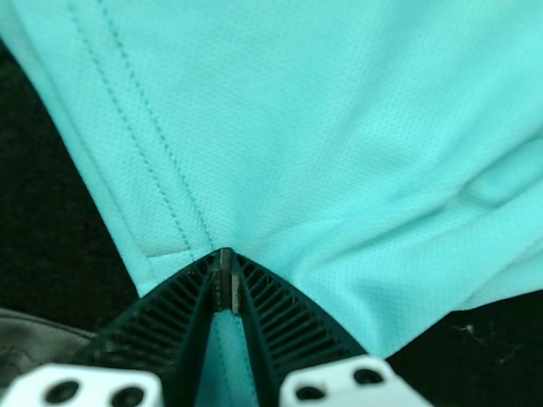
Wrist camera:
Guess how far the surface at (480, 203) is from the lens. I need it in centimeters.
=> It's about 14.3 centimeters away.
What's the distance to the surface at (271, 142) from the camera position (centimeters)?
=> That's 12.9 centimeters.
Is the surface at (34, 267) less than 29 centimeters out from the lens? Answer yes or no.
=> yes
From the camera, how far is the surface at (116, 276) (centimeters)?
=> I'd say 13.2 centimeters.
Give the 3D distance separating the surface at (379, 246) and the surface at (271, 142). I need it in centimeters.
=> Around 5.3 centimeters, point to point.
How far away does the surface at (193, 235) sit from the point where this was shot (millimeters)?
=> Maybe 126 millimeters.
